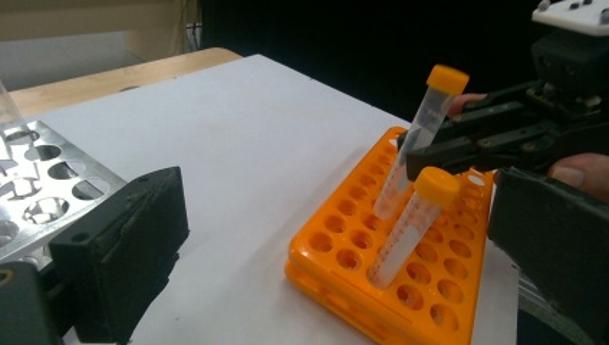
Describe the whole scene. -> Two clear tubes with orange caps stand in an orange rack on a white surface, with a black gripper at one of them and part of a hand visible behind it. A silver metal rack with round holes is at the left edge. Dark gripper jaws frame the view in the foreground, and the background is mostly dark on the right.
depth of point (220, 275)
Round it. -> 24 cm
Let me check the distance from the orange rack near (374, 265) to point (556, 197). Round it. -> 14 cm
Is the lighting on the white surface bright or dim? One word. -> Dim
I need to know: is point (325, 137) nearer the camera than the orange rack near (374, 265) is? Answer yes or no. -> no
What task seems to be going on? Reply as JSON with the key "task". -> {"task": "handling capped tubes in a rack with a gripper"}
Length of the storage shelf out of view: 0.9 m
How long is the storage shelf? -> The storage shelf is 0.9 m long.
